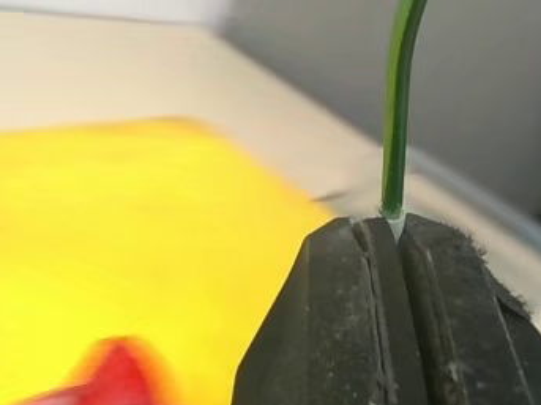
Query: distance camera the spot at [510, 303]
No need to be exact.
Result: 0.07 m.
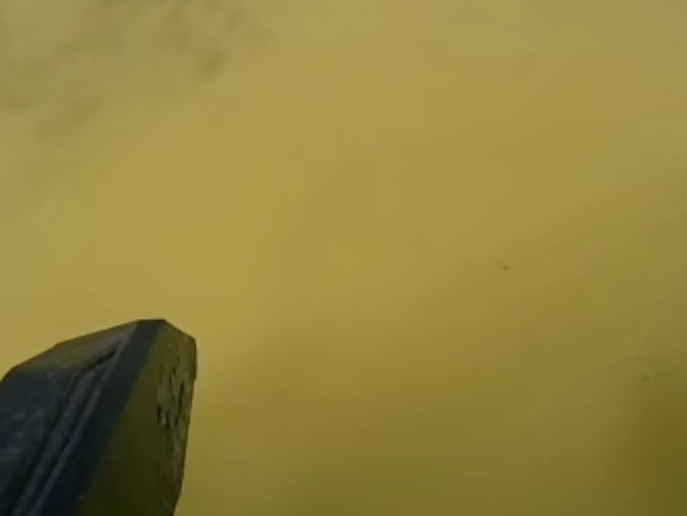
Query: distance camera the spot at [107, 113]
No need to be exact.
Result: 0.17 m.
